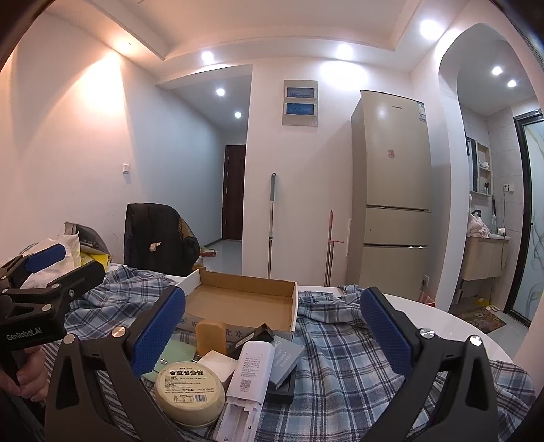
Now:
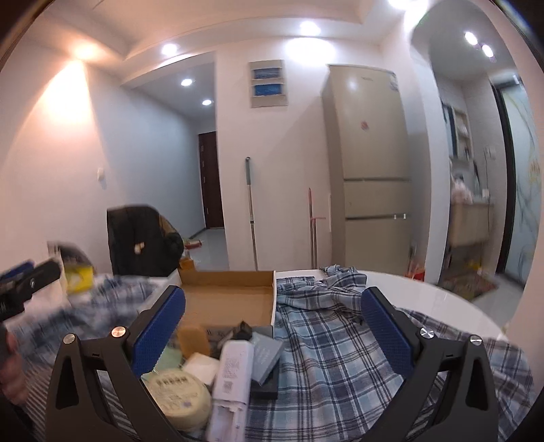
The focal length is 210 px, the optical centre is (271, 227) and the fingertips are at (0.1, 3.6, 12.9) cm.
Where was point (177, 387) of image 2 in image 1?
[192, 380]
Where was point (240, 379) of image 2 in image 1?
[258, 379]
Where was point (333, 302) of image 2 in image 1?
[352, 317]
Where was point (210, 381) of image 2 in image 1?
[225, 379]
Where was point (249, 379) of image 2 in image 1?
[267, 380]
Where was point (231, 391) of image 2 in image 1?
[248, 390]
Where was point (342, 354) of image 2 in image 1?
[358, 366]
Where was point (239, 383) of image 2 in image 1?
[258, 382]
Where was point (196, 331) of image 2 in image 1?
[216, 328]
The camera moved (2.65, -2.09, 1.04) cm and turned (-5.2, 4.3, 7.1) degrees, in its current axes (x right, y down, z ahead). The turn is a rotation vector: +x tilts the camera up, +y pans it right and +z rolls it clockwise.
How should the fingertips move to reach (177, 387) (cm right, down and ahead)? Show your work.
Match in image 1: (192, 380)
Lens distortion: too large to triangulate
Estimated depth ≈ 15.3 cm
Right of the camera ≈ -9.8 cm
Down from the camera ≈ 16.7 cm
Offset = (right, down, depth) - fingertips = (-9.8, 16.7, 15.3) - (0.1, 3.6, 12.9) = (-9.9, 13.1, 2.4) cm
Between the fingers? no
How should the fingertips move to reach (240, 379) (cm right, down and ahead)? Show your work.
Match in image 1: (258, 379)
Lens distortion: too large to triangulate
Estimated depth ≈ 18.3 cm
Right of the camera ≈ -3.4 cm
Down from the camera ≈ 16.8 cm
Offset = (right, down, depth) - fingertips = (-3.4, 16.8, 18.3) - (0.1, 3.6, 12.9) = (-3.5, 13.2, 5.4) cm
Between the fingers? no
